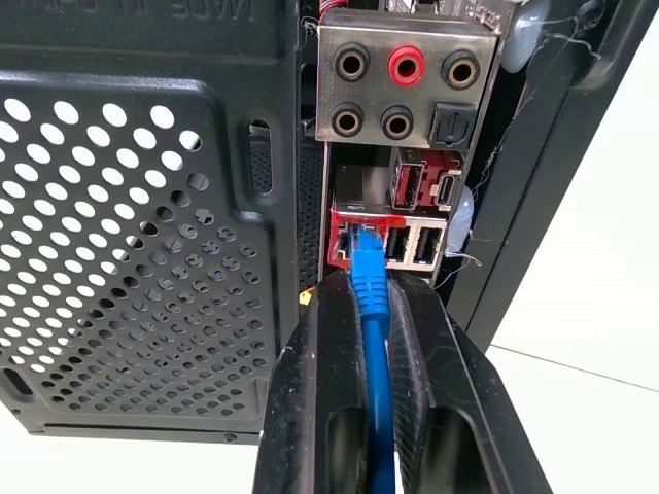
Which one is more distant from the lens: the spot at pixel (155, 63) or the spot at pixel (129, 293)?

The spot at pixel (129, 293).

For this image, determine the depth of the spot at pixel (178, 129).

Roughly 3.6 inches.

If you measured from the camera, would the spot at pixel (536, 49) or the spot at pixel (353, 368) be closer?

The spot at pixel (353, 368).

